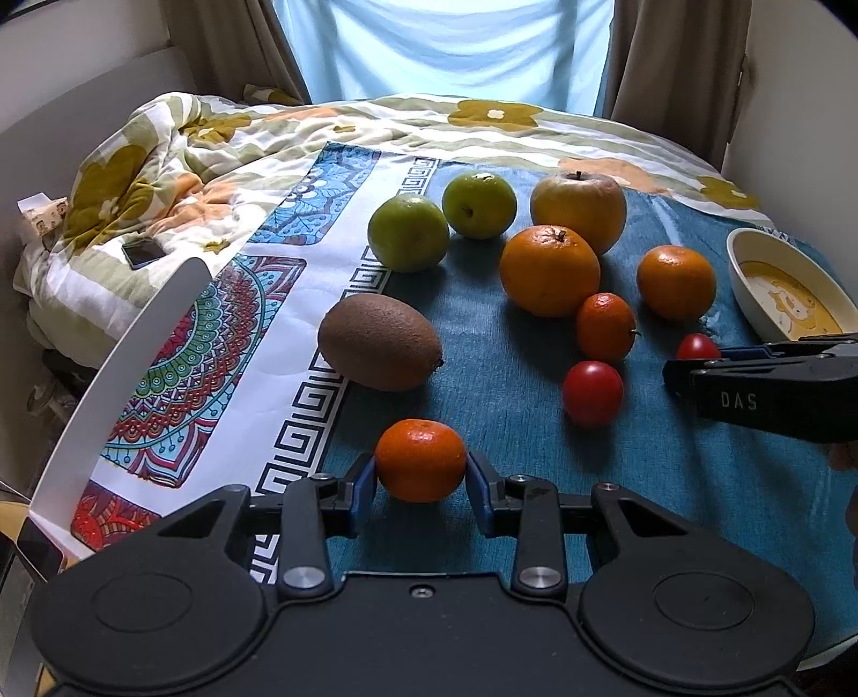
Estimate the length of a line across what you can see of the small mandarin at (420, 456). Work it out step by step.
True size: about 3.1 cm
Opposite edges: (420, 419), (420, 503)
Size in the image = 503 - 419 = 84 px
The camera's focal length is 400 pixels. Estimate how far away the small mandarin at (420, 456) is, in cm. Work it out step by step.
Distance from the camera = focal length * true size / size in the image = 400 * 3.1 / 84 = 14.8 cm
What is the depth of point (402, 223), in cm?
23.7
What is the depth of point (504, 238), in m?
0.295
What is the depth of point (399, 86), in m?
1.331
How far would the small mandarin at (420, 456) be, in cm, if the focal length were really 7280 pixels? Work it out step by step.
Distance from the camera = focal length * true size / size in the image = 7280 * 3.1 / 84 = 268.7 cm
